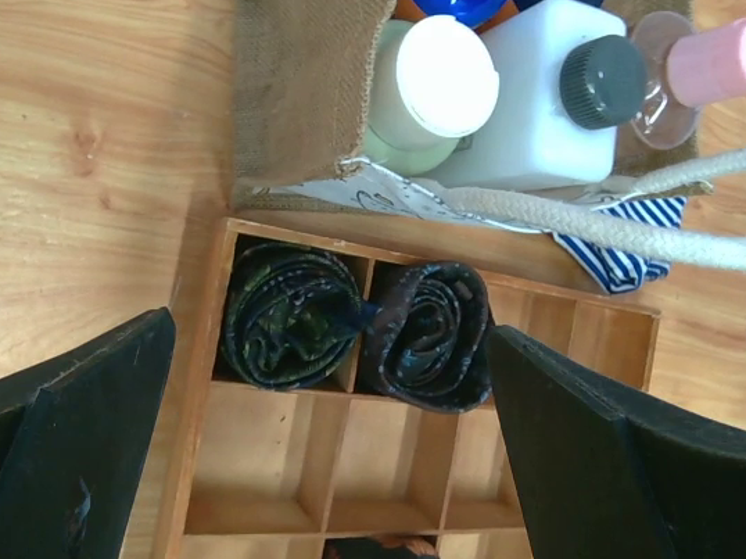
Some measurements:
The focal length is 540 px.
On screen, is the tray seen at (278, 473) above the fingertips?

no

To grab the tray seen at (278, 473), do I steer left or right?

left

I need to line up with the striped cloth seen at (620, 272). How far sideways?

22.9 centimetres right

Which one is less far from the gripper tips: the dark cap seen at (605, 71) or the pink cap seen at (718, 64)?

the dark cap

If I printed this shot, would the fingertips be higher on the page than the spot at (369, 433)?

yes

